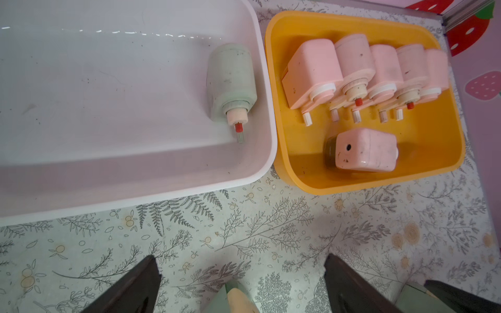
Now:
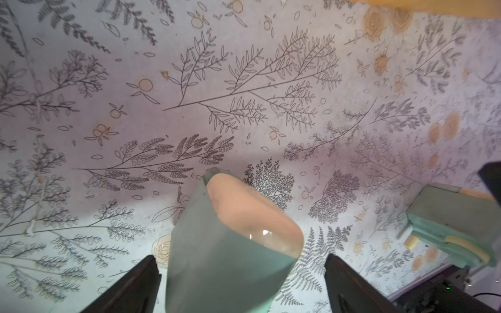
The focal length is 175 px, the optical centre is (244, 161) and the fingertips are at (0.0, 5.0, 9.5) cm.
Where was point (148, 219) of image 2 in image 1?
out of view
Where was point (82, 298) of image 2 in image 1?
out of view
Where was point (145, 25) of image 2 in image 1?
[209, 213]
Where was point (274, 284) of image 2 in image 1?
out of view
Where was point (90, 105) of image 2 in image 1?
[183, 253]
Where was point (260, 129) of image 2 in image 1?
[266, 254]
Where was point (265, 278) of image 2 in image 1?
out of view
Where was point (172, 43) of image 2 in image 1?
[220, 218]
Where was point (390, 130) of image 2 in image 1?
[357, 243]
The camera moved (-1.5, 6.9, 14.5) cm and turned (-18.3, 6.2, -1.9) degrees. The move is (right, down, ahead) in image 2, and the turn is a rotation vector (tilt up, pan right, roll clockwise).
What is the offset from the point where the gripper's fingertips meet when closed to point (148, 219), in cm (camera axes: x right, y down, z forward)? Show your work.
Match in image 1: out of view, so can't triangulate
Estimated depth ≈ 13.8 cm
Right of the camera ≈ -7.5 cm
Down from the camera ≈ 4.2 cm
From the fingertips = (right, down, depth) − fingertips = (-7.5, 4.2, 13.8) − (0.0, 5.0, 9.5) = (-7.5, -0.8, 4.3) cm
Between the fingers? no
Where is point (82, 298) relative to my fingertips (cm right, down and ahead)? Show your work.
Match in image 1: out of view, so can't triangulate
Estimated depth ≈ 13.2 cm
Right of the camera ≈ -12.3 cm
Down from the camera ≈ 9.6 cm
From the fingertips = (right, down, depth) − fingertips = (-12.3, 9.6, 13.2) − (0.0, 5.0, 9.5) = (-12.3, 4.6, 3.7) cm
Between the fingers? no
